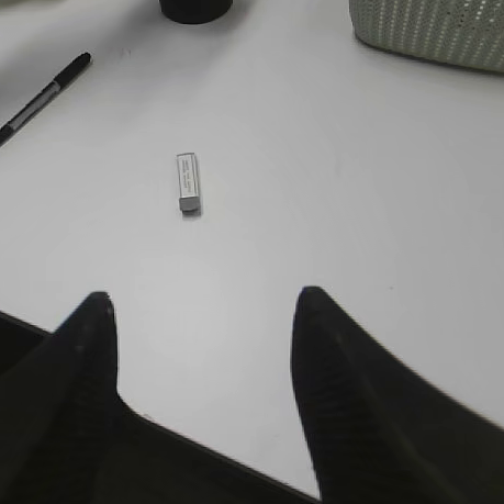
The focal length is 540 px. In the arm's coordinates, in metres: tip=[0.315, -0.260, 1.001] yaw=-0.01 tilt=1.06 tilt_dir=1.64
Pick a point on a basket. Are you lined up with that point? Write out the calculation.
Basket: at (499, 25)
Where the gripper would land if lowered vertically: (254, 492)
Gap right in the image ≈ 0.209 m
Gap up in the image ≈ 0.307 m
Image right, in the arm's axes = (cos(yaw), sin(yaw)) = (cos(-0.01), sin(-0.01)) = (1.000, -0.010)
Image up, in the arm's axes = (-sin(yaw), cos(yaw)) = (0.010, 1.000)
Move = gap right × image right + gap up × image up = 0.209 × (1.000, -0.010) + 0.307 × (0.010, 1.000) = (0.212, 0.305) m
Target = tip + move = (0.315, -0.260) + (0.212, 0.305) = (0.527, 0.045) m
Length of the move = √(0.212² + 0.305²) = 0.371 m
Lined up (within 0.02 m)? 0.371 ≥ 0.02, so no
